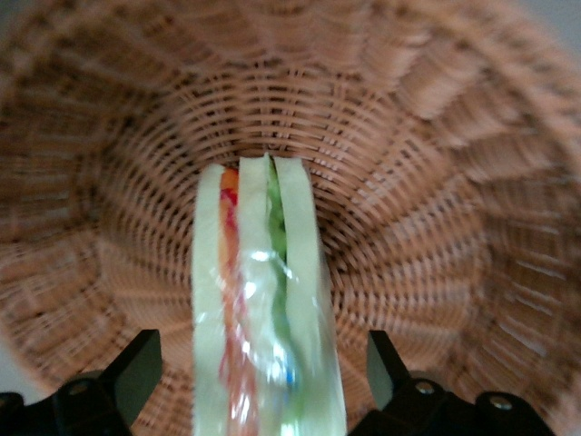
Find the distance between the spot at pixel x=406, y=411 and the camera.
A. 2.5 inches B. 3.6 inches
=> B. 3.6 inches
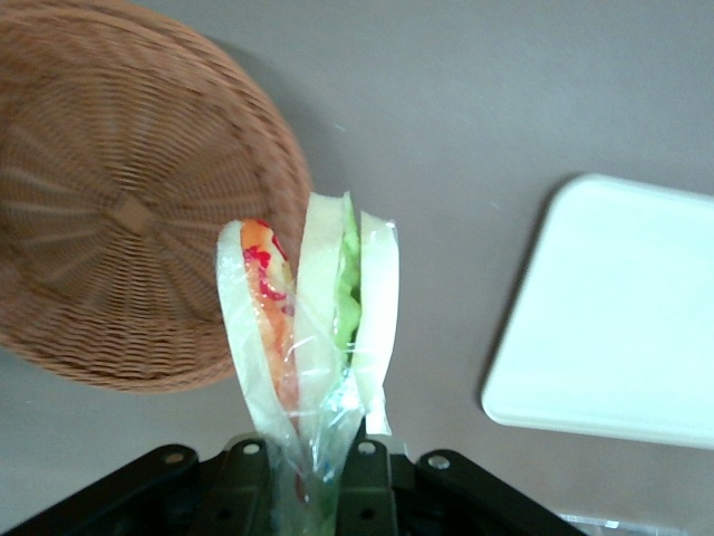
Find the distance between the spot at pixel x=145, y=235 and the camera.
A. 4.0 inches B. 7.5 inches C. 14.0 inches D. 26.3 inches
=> C. 14.0 inches
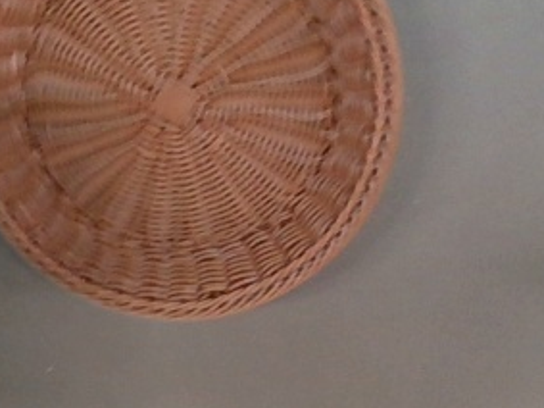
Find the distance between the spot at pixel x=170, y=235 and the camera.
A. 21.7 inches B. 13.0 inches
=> A. 21.7 inches
